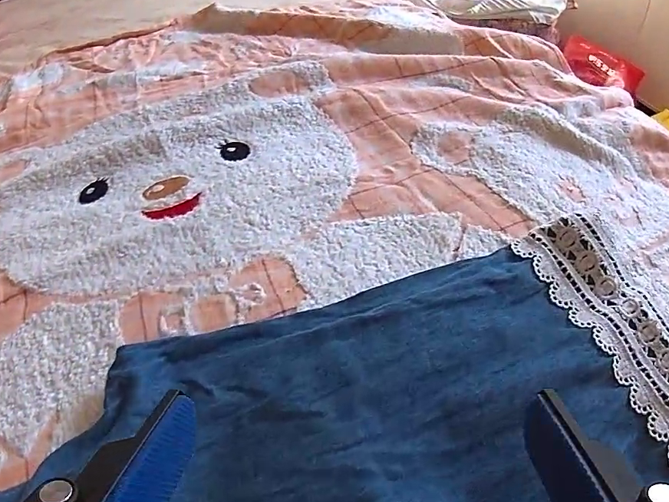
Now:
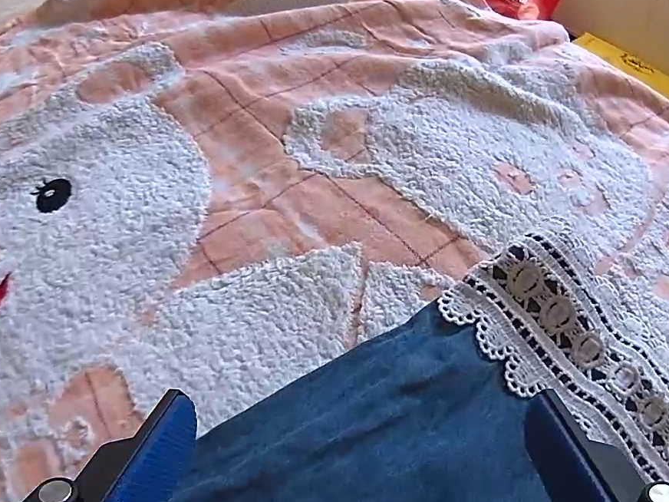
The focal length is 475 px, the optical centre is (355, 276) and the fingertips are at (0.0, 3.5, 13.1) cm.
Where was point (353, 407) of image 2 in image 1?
[453, 286]
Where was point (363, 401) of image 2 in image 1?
[460, 284]
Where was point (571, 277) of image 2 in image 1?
[598, 241]
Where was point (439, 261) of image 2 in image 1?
[513, 230]
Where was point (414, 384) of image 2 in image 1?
[492, 280]
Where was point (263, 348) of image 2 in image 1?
[391, 262]
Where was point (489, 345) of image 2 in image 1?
[541, 271]
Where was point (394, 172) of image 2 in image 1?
[488, 175]
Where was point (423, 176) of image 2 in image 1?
[507, 180]
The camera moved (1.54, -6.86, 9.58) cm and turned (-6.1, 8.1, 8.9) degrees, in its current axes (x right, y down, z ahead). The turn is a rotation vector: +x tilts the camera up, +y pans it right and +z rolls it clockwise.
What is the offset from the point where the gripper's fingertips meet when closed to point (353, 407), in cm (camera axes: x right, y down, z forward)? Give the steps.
In image 1: (453, 286)
Lens distortion: small
Corrected for the turn = (453, 286) rotated by (6.1, -8.1, -8.9) degrees = (381, 226)
Parallax in y = 226 − 407 = -181 px
Pixels from centre = 226 − 276 = -50 px
Depth = (focal length × move down − pixels from centre × move ahead) ÷ parallax = (475 × (-6.86) − (-50) × 9.58) ÷ (-181) = (-3258.5 − (-479)) ÷ (-181) = -2779.5 ÷ (-181) = 15.4 cm
Right of the camera ≈ -0.1 cm
Down from the camera ≈ 4.4 cm
From the fingertips = (right, down, depth) − fingertips = (-0.1, 4.4, 15.4) − (0.0, 3.5, 13.1) = (-0.1, 0.9, 2.3) cm
Would closing now pinch that exact spot? no
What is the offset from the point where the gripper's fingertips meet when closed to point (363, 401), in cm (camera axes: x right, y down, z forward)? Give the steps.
In image 1: (460, 284)
Lens distortion: small
Corrected for the turn = (460, 284) rotated by (6.1, -8.1, -8.9) degrees = (388, 223)
Parallax in y = 223 − 401 = -178 px
Pixels from centre = 223 − 276 = -53 px
Depth = (focal length × move down − pixels from centre × move ahead) ÷ parallax = (475 × (-6.86) − (-53) × 9.58) ÷ (-178) = (-3258.5 − (-507.74)) ÷ (-178) = -2750.76 ÷ (-178) = 15.5 cm
Right of the camera ≈ 0.3 cm
Down from the camera ≈ 4.2 cm
From the fingertips = (right, down, depth) − fingertips = (0.3, 4.2, 15.5) − (0.0, 3.5, 13.1) = (0.3, 0.7, 2.4) cm
Would closing now pinch that exact spot? no
